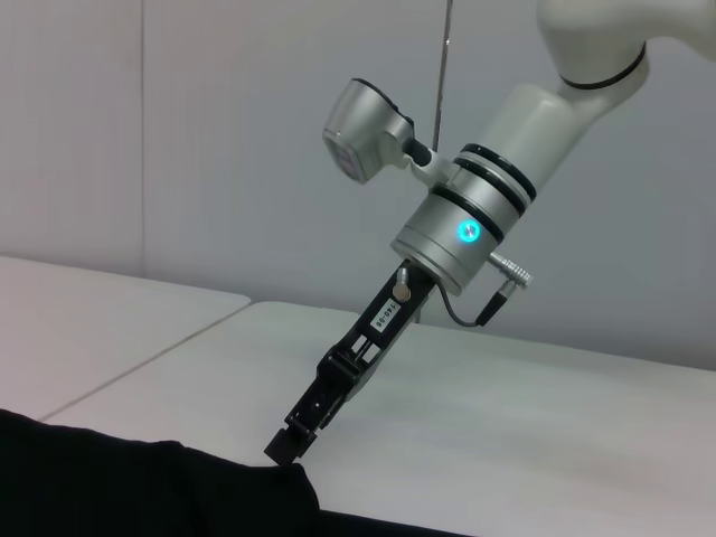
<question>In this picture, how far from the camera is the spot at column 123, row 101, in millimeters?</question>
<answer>Approx. 877 millimeters</answer>
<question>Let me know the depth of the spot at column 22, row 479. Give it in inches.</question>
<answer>Approx. 16.6 inches</answer>
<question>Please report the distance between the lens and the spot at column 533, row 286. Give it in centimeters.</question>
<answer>Approx. 80.2 centimeters</answer>
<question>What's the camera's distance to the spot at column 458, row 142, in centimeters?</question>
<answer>Approx. 79.0 centimeters</answer>
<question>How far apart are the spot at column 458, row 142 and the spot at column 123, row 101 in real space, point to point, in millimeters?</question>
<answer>Approx. 429 millimeters</answer>
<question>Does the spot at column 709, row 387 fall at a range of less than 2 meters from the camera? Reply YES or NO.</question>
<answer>YES</answer>
